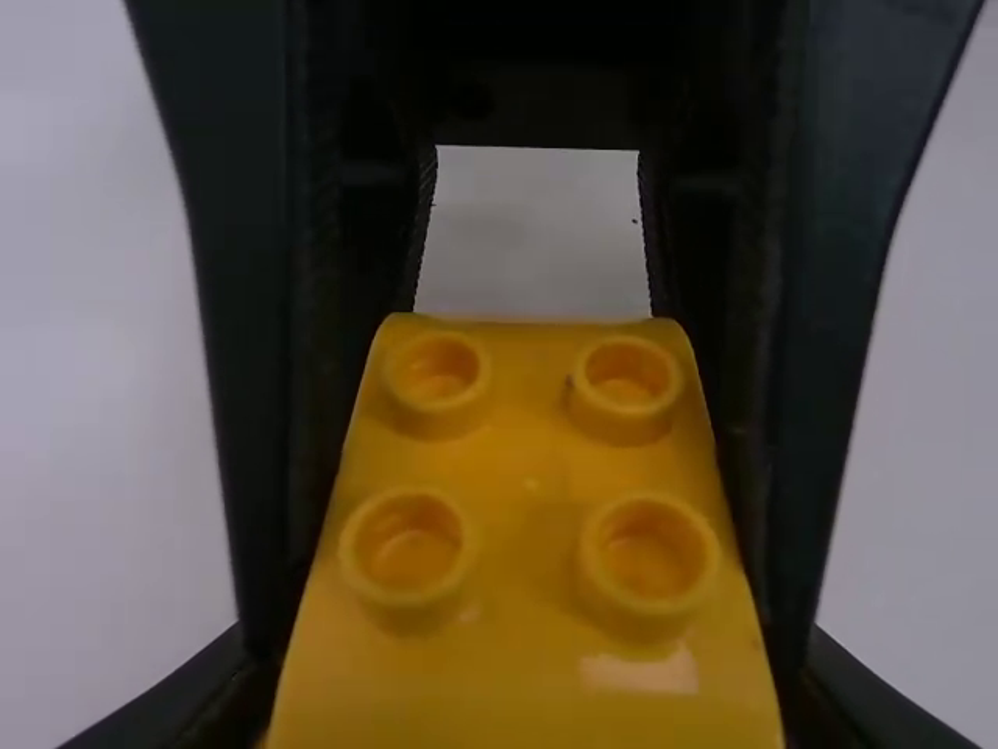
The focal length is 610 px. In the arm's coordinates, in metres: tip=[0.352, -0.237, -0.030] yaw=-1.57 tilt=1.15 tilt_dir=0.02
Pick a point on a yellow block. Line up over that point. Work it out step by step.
Yellow block: pixel (527, 584)
Going straight down, the gripper lands at: (515, 601)
Gap right in the picture: about 0.003 m
Gap up in the picture: about -0.014 m (measured parallel to the ground, though from here the point appears above the landing spot)
Picture right, in the arm's axes = (cos(yaw), sin(yaw)) = (cos(-1.57), sin(-1.57)) = (0.001, -1.000)
Picture up, in the arm's axes = (-sin(yaw), cos(yaw)) = (1.000, 0.001)
Move = gap right * picture right + gap up * picture up = 0.003 * (0.001, -1.000) + (-0.014) * (1.000, 0.001) = (-0.014, -0.003) m
Goal = tip + move = (0.352, -0.237) + (-0.014, -0.003) = (0.338, -0.240) m
Length of the move = sqrt((-0.014)^2 + (-0.003)^2) = 0.014 m
Lined up before the move (within 0.02 m)? 0.014 < 0.02, so yes
